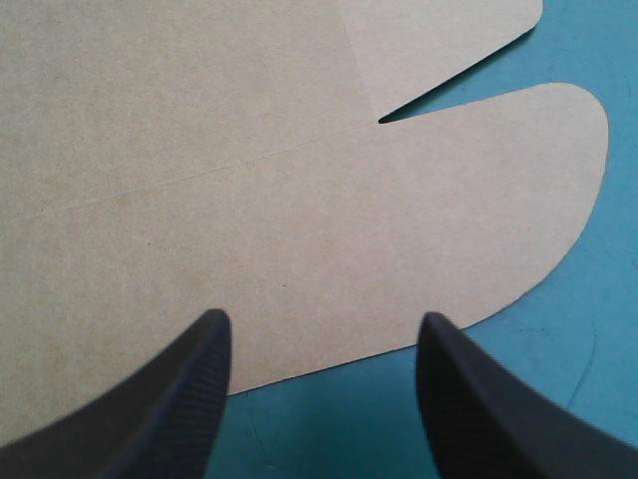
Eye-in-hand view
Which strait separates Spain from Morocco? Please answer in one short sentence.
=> The Strait of Gibraltar separates Spain from Morocco.
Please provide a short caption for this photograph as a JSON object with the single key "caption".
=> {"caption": "A brown, card-like sheet with rounded flaps on a blue surface"}
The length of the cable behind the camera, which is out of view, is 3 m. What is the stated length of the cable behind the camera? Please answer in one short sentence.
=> The cable behind the camera is 3 m long.
How far are the spot at (583, 316) and the spot at (559, 439) from each other in inches?
=> 5.8
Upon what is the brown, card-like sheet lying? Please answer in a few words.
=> On a blue surface
What's the straight distance from the spot at (29, 228) over to the narrow slit at (429, 100) in inches?
=> 7.8
So which is further, the narrow slit at (429, 100) or the spot at (579, 395)?
=> narrow slit at (429, 100)
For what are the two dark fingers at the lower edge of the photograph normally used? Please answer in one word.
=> Gripping
